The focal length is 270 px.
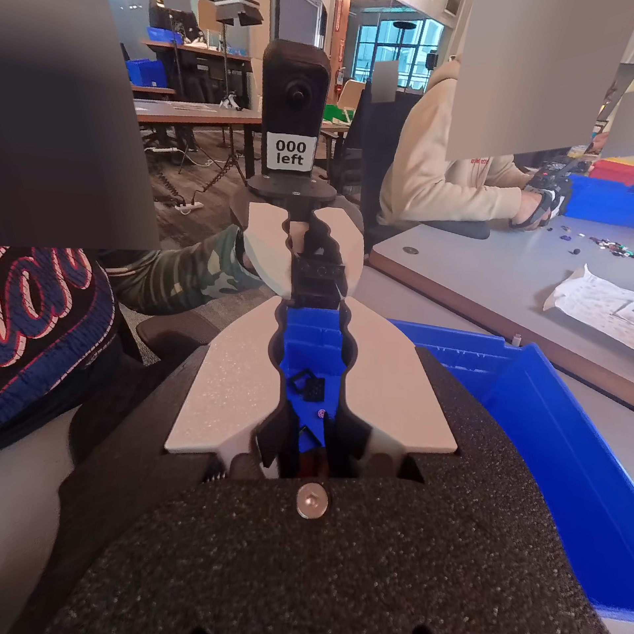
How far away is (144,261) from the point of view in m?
0.35

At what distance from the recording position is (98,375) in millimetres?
322

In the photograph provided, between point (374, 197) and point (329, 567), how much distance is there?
40.30 inches

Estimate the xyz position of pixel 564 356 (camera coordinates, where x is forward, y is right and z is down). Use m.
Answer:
(0.403, 0.375, 0.059)

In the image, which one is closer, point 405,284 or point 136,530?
point 136,530

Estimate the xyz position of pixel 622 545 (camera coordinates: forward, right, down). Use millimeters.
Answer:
(188, 215, 161)

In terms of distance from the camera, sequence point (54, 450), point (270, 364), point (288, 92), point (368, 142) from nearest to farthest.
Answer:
1. point (270, 364)
2. point (288, 92)
3. point (54, 450)
4. point (368, 142)

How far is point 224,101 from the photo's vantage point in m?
2.12

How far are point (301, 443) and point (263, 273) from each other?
0.701 ft

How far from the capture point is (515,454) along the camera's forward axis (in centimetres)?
6.2

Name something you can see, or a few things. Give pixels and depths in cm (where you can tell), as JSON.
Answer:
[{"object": "beige hoodie", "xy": [439, 164]}, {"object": "crumpled paper sheet", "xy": [593, 301], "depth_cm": 50.5}]

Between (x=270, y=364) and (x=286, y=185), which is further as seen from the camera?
(x=286, y=185)

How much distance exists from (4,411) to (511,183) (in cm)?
117.7

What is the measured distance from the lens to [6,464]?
9.67 inches

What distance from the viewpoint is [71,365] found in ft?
0.81

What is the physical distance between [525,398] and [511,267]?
405 millimetres

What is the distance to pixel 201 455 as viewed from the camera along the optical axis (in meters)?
0.06

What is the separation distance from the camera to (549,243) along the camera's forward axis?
0.71 m
